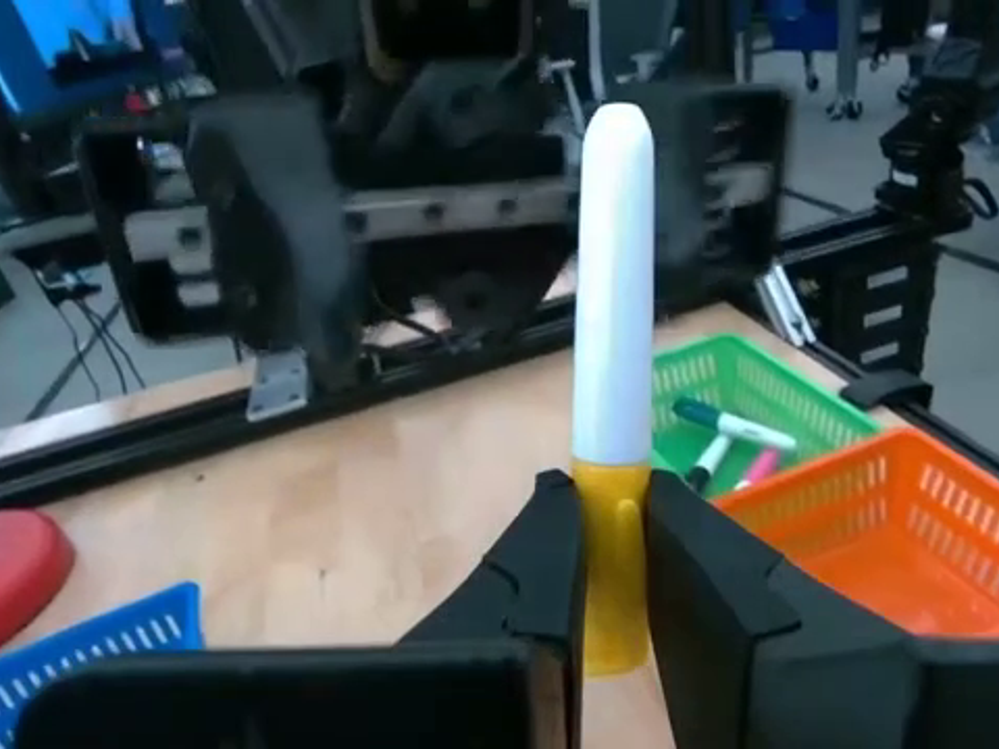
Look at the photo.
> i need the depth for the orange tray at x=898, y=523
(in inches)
13.9 in
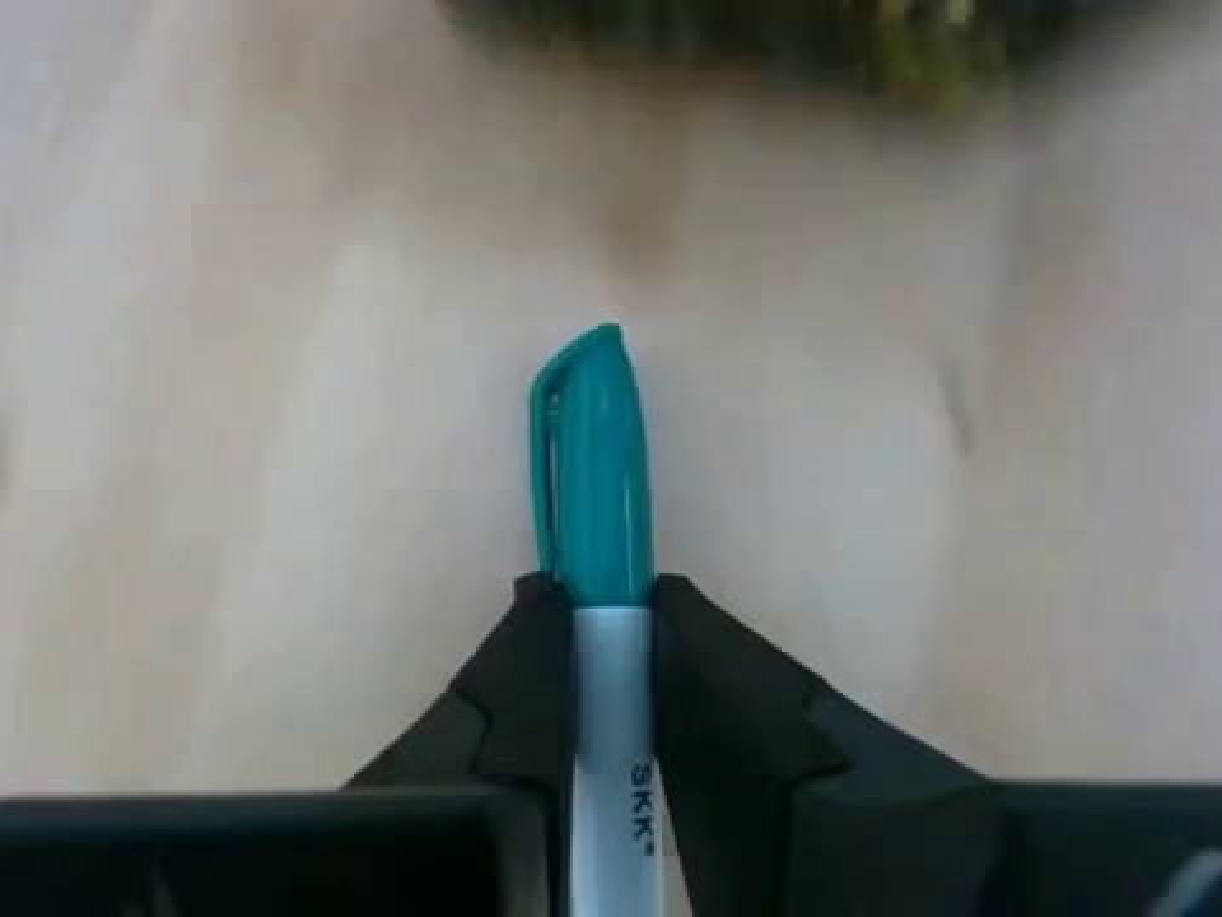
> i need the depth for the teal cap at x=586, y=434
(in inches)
4.0 in
